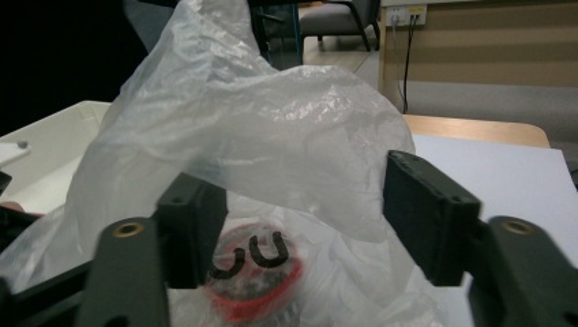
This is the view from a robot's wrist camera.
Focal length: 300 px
Prompt: Depth to the spot at pixel column 440, row 55, please. No need to be exact. Reply in plain English.
Response: 53 inches.

Prompt: Which lies at the greater depth: the spot at pixel column 485, row 203 or the spot at pixel column 548, row 311? Reply in plain English.
Response: It's the spot at pixel column 485, row 203.

Prompt: Guess how far the spot at pixel column 462, row 301 is from the lens. No need to be exact. Reply in plain English.
Response: About 9 inches.

Prompt: Distance of the spot at pixel column 453, row 70 from the lens? No need to be exact. Reply in plain English.
Response: Around 54 inches.

Prompt: Which is the more distant of the spot at pixel column 412, row 292 and the spot at pixel column 270, row 198? Reply in plain English.
Response: The spot at pixel column 412, row 292 is more distant.

Prompt: Please compute the straight-line distance between the spot at pixel column 485, row 203 and the spot at pixel column 453, row 70. No need to be exact. Reply in plain English.
Response: My estimate is 51 inches.

